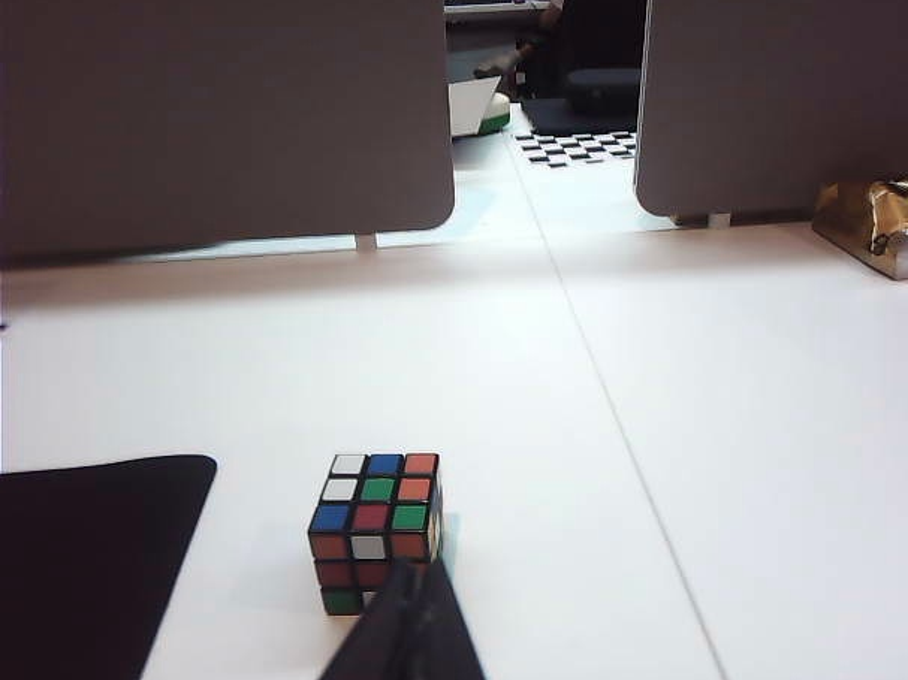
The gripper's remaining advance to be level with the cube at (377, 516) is 6.6 inches.
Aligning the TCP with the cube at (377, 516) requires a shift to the left.
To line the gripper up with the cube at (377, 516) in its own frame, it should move 1.9 inches left and 6.6 inches down.
